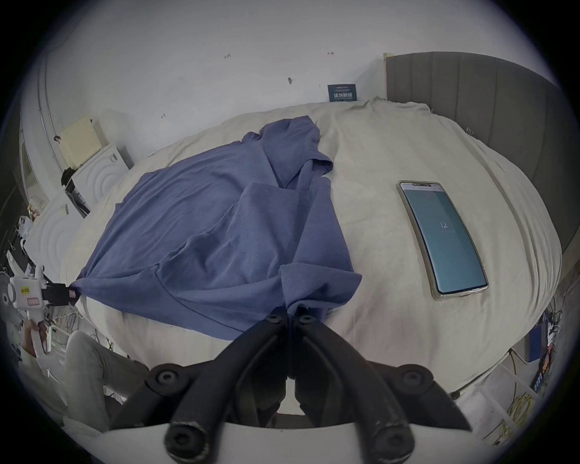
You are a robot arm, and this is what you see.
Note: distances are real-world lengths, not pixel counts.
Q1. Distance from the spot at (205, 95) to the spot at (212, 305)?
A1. ~129.2 cm

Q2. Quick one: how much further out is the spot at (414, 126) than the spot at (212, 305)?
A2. ~17.9 cm

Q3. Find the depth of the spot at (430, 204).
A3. ~16.9 cm

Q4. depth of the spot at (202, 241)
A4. ~18.8 cm

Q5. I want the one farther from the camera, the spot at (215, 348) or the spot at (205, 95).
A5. the spot at (205, 95)

